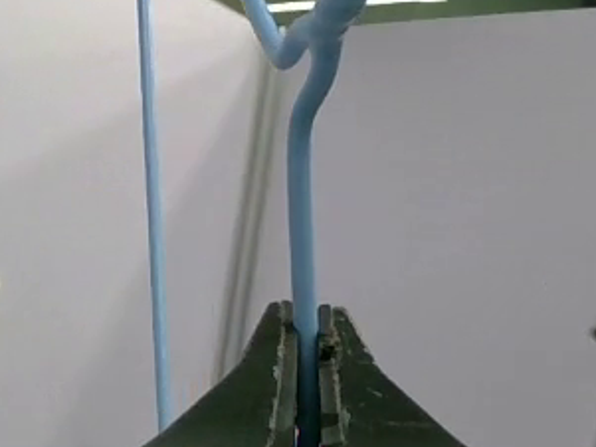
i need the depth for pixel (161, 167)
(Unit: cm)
101.3 centimeters
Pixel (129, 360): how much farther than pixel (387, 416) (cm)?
90.0 centimeters
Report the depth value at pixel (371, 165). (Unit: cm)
107.6 centimeters
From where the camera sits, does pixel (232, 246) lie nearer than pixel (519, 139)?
no
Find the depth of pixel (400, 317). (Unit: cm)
101.1 centimeters
